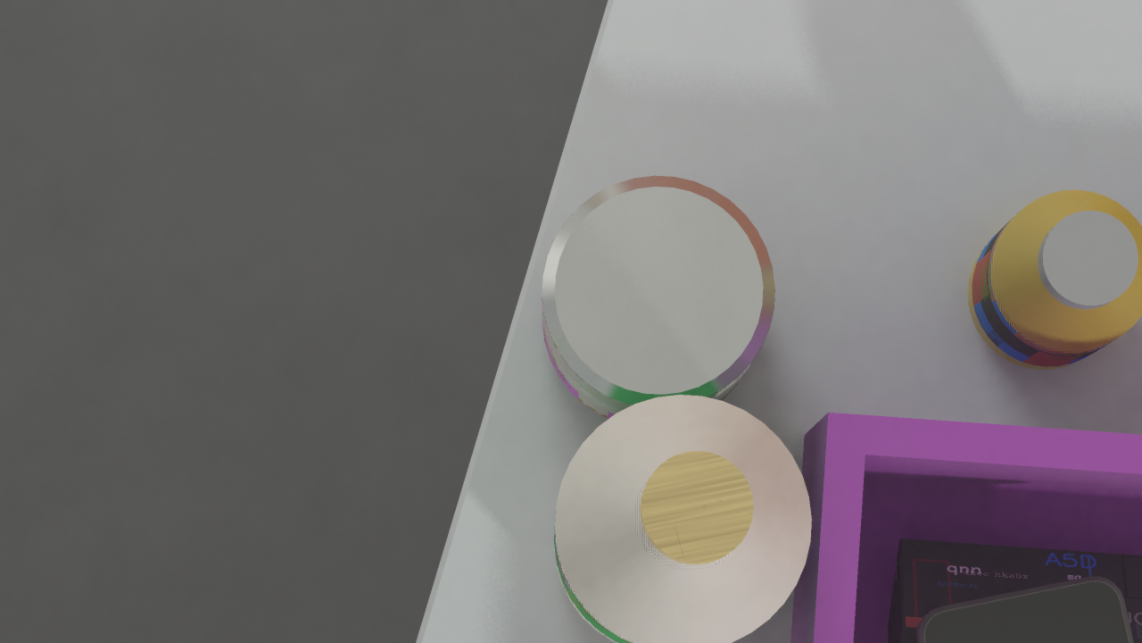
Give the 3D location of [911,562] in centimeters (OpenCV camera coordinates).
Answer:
(11.3, 8.0, 134.2)

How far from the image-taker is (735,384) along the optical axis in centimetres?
134.2

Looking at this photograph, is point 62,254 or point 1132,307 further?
point 62,254

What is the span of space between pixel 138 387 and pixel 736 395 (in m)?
0.68

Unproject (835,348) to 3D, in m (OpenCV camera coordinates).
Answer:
(0.091, 0.009, 1.386)

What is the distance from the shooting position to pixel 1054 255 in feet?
4.16

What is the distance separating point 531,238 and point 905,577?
2.313ft

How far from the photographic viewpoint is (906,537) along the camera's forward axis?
4.521 feet

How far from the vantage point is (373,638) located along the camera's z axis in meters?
2.00

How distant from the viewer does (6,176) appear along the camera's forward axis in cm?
201.8

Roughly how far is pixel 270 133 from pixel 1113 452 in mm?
833

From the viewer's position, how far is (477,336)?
2013 mm

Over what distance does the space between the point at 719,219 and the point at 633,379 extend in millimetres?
58

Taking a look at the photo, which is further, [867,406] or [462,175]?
[462,175]

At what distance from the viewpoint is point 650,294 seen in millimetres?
1277

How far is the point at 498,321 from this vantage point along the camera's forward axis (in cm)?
201.3

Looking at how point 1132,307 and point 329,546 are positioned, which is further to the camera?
point 329,546
